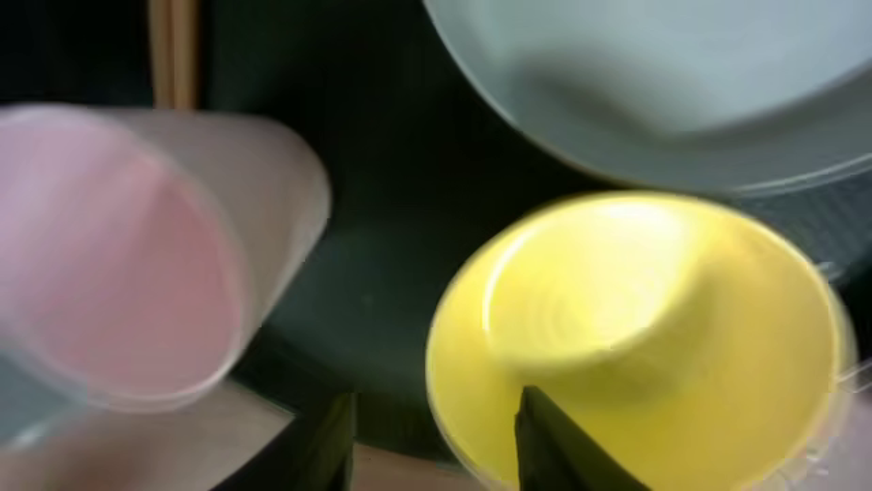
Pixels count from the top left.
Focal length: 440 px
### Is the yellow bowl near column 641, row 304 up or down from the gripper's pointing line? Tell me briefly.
It's down in the gripper's frame.

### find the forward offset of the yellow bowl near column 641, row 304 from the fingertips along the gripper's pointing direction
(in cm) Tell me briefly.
That'd be 7.3 centimeters.

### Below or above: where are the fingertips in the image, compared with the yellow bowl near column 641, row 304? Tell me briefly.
In the image, the fingertips are below the yellow bowl near column 641, row 304.

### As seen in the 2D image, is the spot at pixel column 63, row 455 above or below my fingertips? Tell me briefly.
In the 2D image, the spot at pixel column 63, row 455 is below the fingertips.

